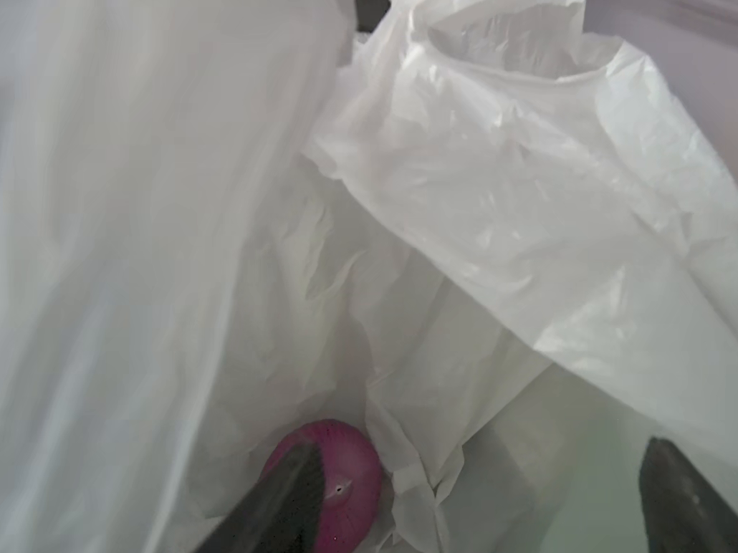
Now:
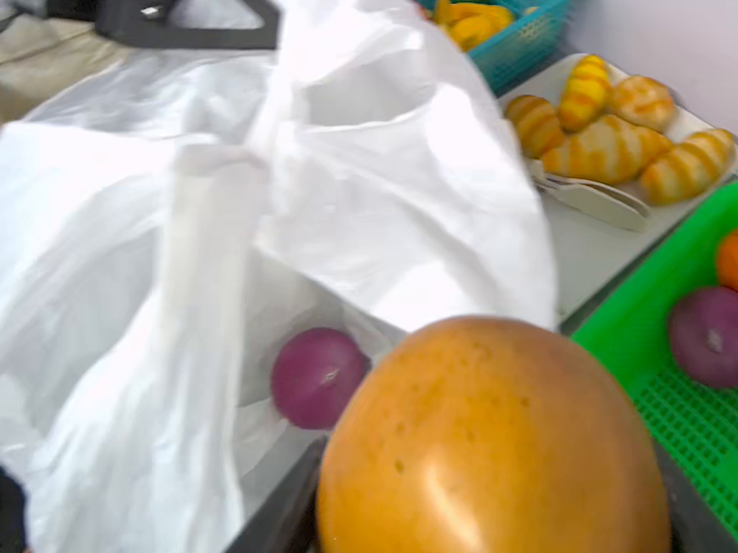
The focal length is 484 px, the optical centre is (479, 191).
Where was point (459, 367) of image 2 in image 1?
moved
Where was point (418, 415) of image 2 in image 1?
moved
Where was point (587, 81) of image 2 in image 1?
hidden
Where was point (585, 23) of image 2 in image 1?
hidden
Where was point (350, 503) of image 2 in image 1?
moved
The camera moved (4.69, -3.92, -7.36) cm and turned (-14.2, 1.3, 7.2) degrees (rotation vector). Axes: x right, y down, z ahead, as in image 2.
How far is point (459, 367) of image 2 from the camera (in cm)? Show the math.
Same point in image 1: it moved, so can't triangulate
Estimated depth ~ 7.2 cm
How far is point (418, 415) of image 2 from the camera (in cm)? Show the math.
Same point in image 1: it moved, so can't triangulate
Estimated depth ~ 6.8 cm
